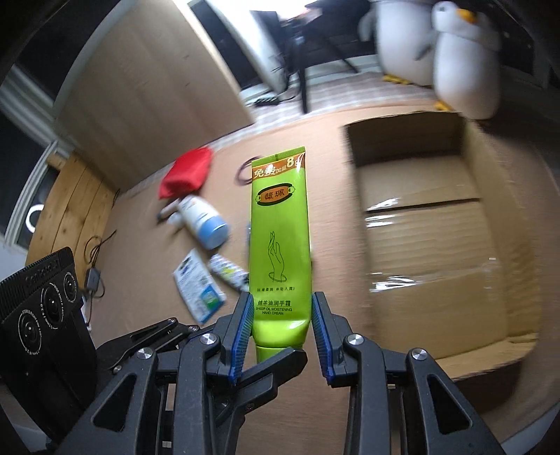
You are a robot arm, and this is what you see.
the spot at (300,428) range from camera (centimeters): 16.8
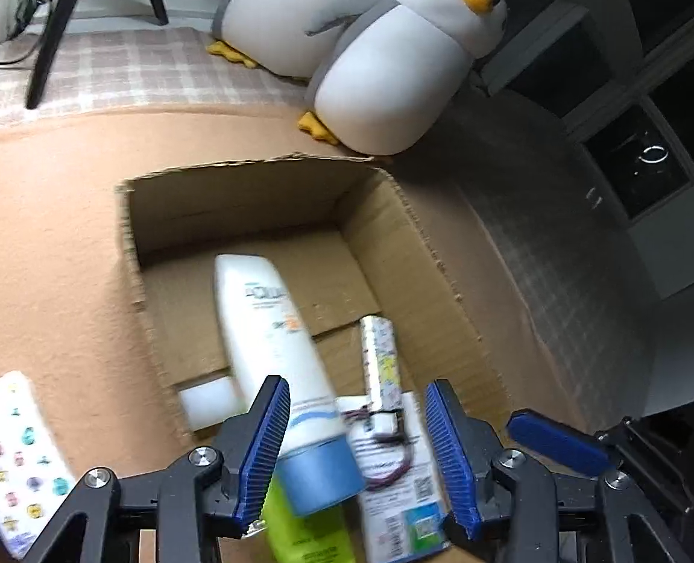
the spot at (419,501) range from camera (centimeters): 19.2
